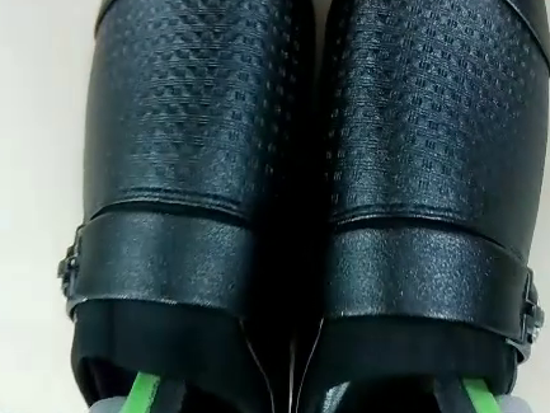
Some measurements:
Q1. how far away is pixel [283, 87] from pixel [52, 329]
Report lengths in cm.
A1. About 19.3 centimeters

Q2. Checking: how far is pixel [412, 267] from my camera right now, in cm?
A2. About 10.1 centimeters

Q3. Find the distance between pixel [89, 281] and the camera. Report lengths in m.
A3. About 0.107 meters

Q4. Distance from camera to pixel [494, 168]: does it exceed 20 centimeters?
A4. No

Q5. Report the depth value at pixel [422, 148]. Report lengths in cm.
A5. About 10.9 centimeters

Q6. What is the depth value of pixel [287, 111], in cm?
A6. About 12.4 centimeters

